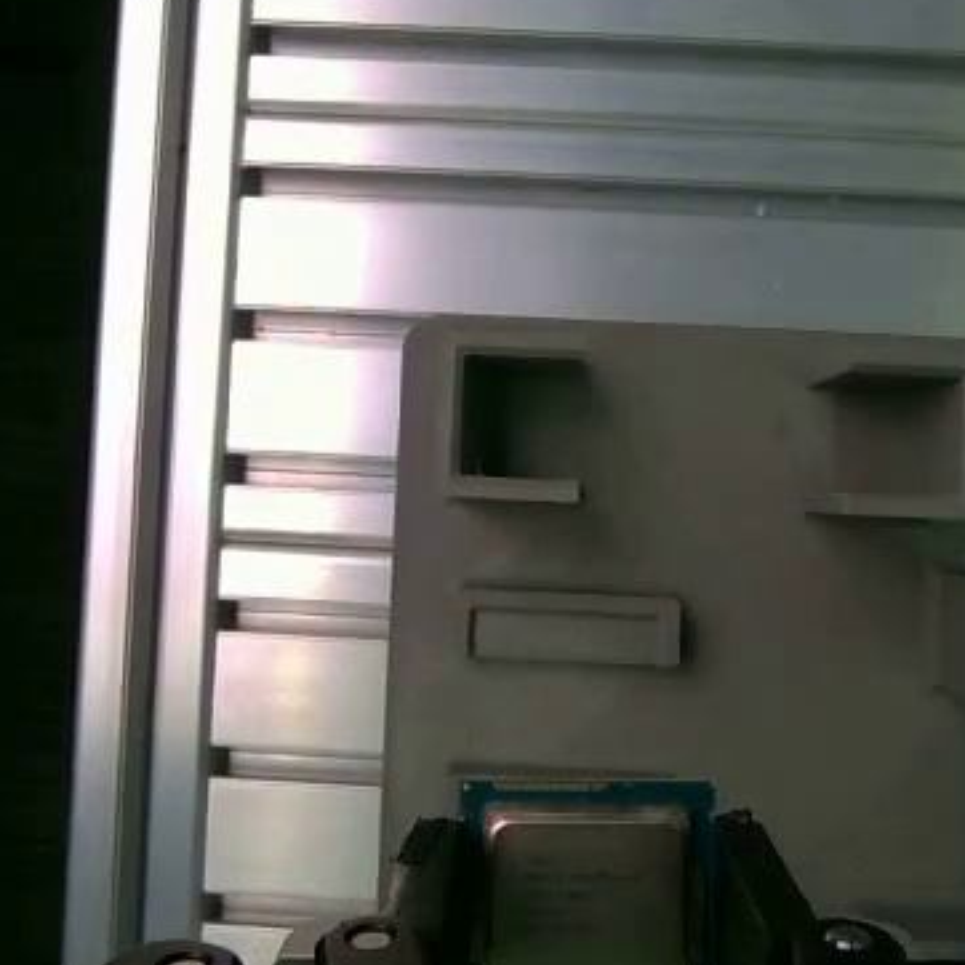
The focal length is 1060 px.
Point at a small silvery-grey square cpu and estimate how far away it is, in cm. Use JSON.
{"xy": [590, 881], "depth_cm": 14.4}
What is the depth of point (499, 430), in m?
0.281
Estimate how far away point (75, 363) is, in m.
1.148
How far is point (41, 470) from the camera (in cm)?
114.6
